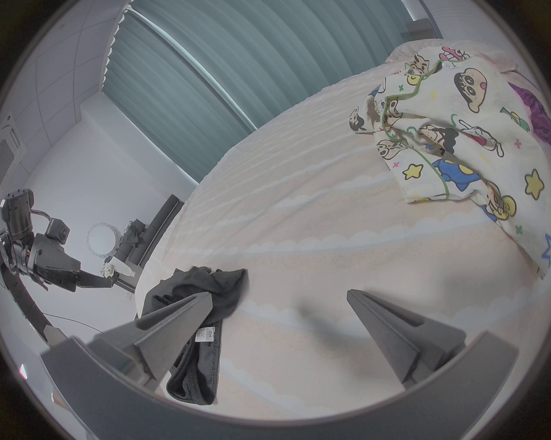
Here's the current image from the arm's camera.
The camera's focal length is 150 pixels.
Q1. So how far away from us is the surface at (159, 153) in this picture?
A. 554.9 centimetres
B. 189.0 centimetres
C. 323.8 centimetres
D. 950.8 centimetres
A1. B

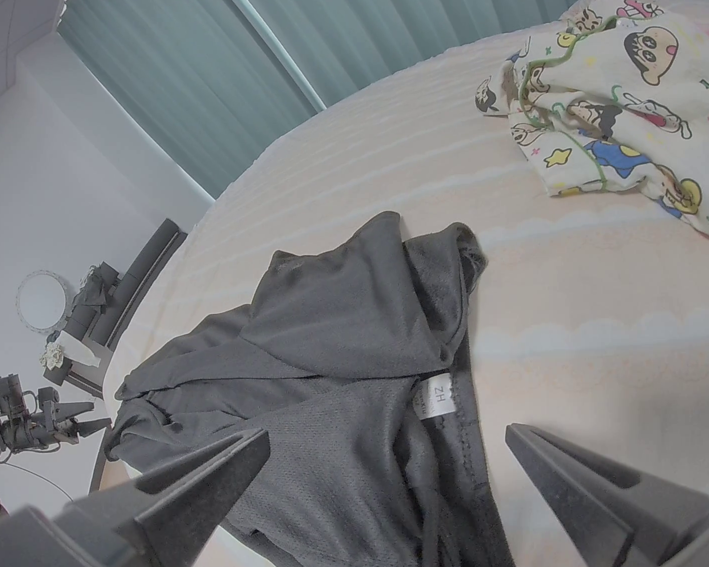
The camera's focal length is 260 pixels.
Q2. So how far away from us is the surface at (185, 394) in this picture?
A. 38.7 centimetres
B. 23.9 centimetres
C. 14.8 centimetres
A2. B

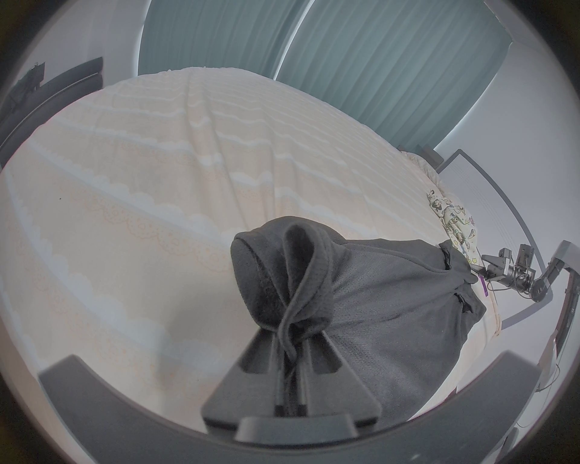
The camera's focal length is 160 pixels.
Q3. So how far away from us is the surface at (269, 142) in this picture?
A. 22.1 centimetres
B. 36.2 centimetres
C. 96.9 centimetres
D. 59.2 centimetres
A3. A

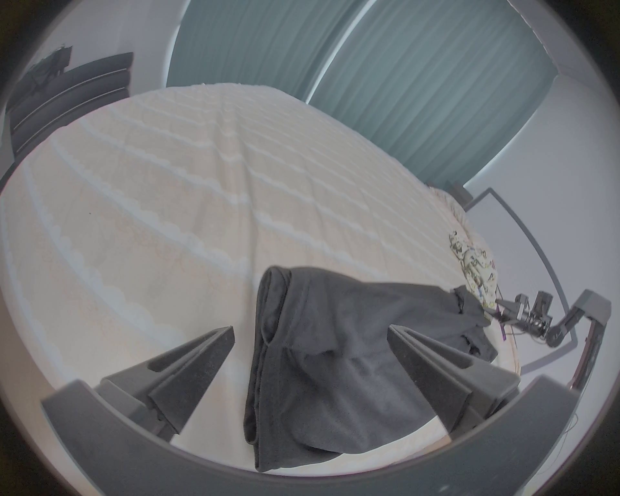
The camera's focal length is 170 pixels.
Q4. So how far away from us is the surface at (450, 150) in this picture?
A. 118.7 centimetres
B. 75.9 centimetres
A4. A

